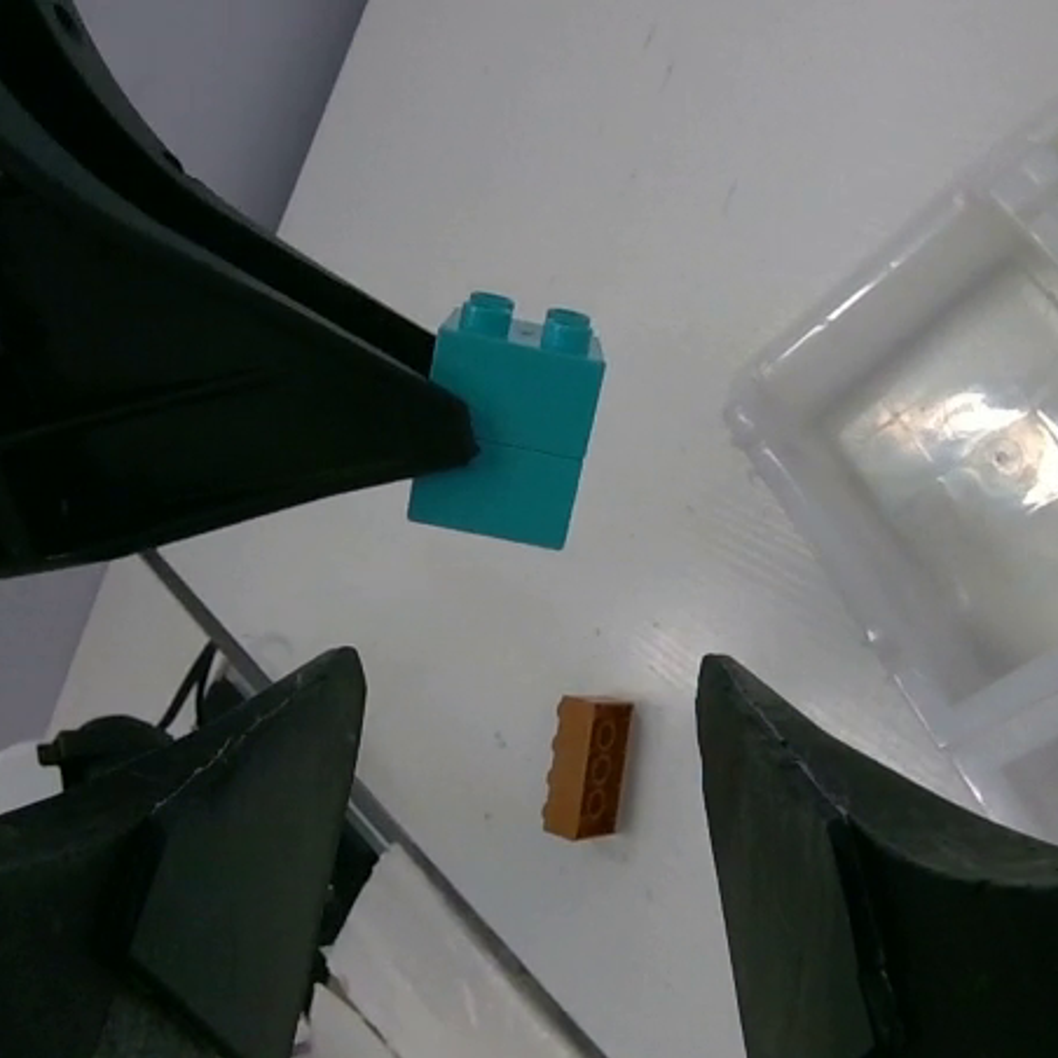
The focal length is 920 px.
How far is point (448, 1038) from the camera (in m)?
0.48
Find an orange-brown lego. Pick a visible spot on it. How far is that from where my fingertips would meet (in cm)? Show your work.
Where the fingertips would meet: at (525, 671), depth ≈ 14.9 cm
Orange-brown lego: at (591, 766), depth ≈ 42.0 cm
Ahead = object depth − fingertip depth = 42.0 − 14.9 = 27.1 cm
Right of the fingertips ≈ 2.0 cm
Down from the fingertips ≈ 7.7 cm
Straight-line distance = √(ahead² + right² + down²) = √(27.1² + 2.0² + 7.7²) = 28.2 cm
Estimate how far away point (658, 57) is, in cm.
47.8
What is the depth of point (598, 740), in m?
0.42
